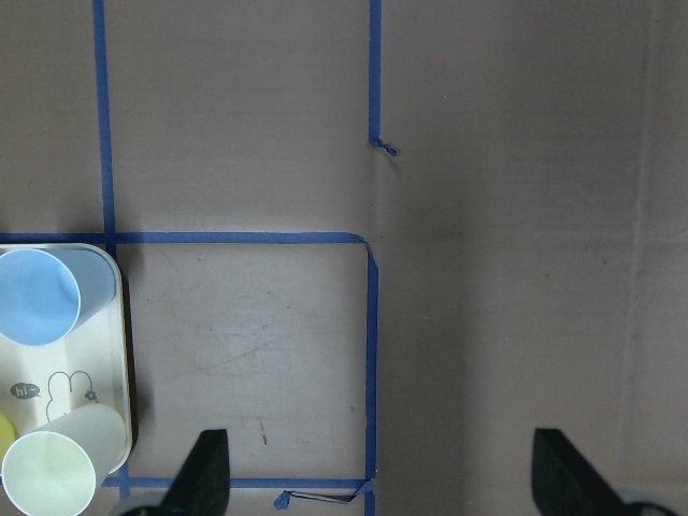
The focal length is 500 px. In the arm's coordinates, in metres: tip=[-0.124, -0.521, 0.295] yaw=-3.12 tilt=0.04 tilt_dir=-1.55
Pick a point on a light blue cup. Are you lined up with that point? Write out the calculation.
Light blue cup: at (54, 289)
Going straight down, the gripper lands at: (362, 297)
Gap right in the picture ≈ -0.280 m
Gap up in the picture ≈ 0.014 m
Picture right, in the arm's axes = (cos(yaw), sin(yaw)) = (cos(-3.12), sin(-3.12)) = (-1.000, -0.022)
Picture up, in the arm's axes = (-sin(yaw), cos(yaw)) = (0.022, -1.000)
Move = gap right · picture right + gap up · picture up = -0.280 · (-1.000, -0.022) + 0.014 · (0.022, -1.000) = (0.280, -0.008) m
New position = tip + move = (-0.124, -0.521) + (0.280, -0.008) = (0.156, -0.529) m
Distance to move = √(0.280² + (-0.008)²) = 0.280 m
Lined up (within 0.02 m)? 0.280 ≥ 0.02, so no
